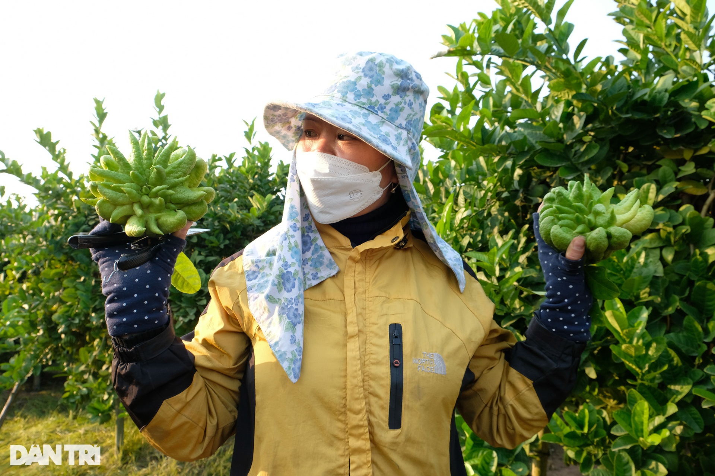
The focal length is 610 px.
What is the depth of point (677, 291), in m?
1.106
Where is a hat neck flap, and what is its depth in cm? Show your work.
Pixel: (286, 275)
Edges: (290, 379), (295, 150)
Size in pixels = √((295 − 290)² + (379 − 150)²) = 229 px
Actual size ≈ 33.9 cm
Distance = focal length × actual size / size in pixels = 610 × 33.9 / 229 = 90.3 cm
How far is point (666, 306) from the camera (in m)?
1.107
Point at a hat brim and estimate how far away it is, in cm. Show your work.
Pixel: (343, 120)
Edges: (264, 110), (416, 142)
Size in pixels = √((416 − 264)² + (142 − 110)²) = 155 px
Actual size ≈ 24.4 cm
Distance = focal length × actual size / size in pixels = 610 × 24.4 / 155 = 96.0 cm
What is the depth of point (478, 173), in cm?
131.1
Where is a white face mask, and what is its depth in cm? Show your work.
Pixel: (337, 185)
Edges: (296, 170), (379, 198)
Size in pixels = √((379 − 296)² + (198 − 170)²) = 88 px
Actual size ≈ 13.8 cm
Distance = focal length × actual size / size in pixels = 610 × 13.8 / 88 = 95.7 cm
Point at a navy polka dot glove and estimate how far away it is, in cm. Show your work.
Pixel: (564, 292)
Edges: (537, 212), (577, 341)
Size in pixels = √((577 − 537)² + (341 − 212)²) = 135 px
Actual size ≈ 20.1 cm
Distance = focal length × actual size / size in pixels = 610 × 20.1 / 135 = 90.8 cm
